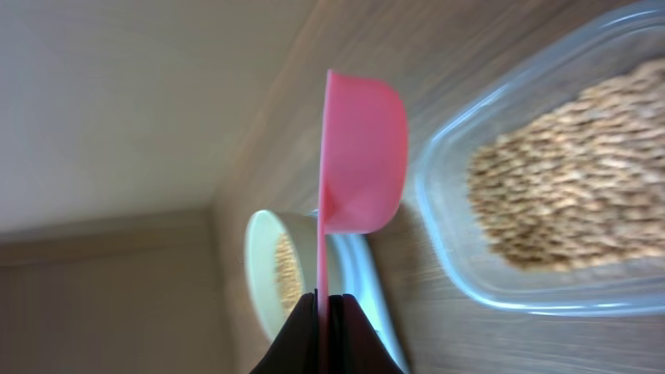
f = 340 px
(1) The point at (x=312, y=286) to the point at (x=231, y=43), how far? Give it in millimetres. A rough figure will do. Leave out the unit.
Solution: 362
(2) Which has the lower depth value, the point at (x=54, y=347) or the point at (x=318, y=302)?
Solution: point at (x=318, y=302)
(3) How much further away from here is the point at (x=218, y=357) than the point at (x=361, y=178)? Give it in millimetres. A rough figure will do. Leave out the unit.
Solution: 907
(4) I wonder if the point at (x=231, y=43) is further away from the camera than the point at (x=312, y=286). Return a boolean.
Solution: True
